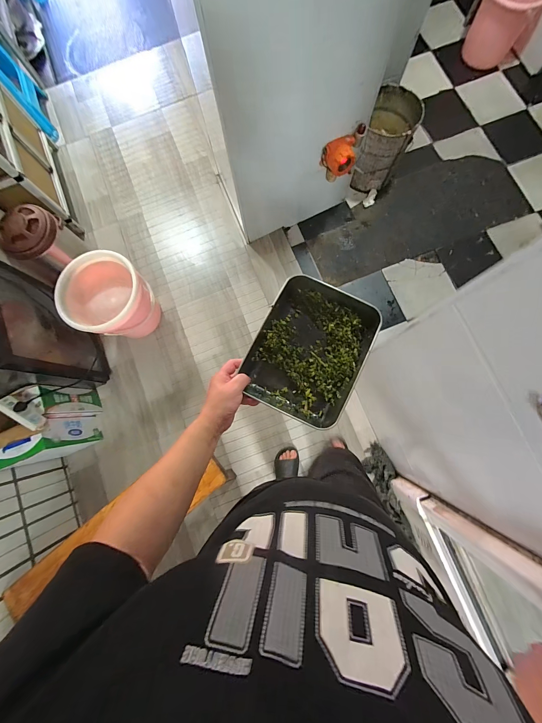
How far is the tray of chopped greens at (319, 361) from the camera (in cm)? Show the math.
Opposite edges: (337, 287), (280, 412)
Real size ≈ 25.9 cm
Size in the image = √((337 - 280)² + (412 - 287)²) = 137 px
Focal length ≈ 280 px
Distance = focal length · real size / size in the image = 280 · 25.9 / 137 = 52.9 cm
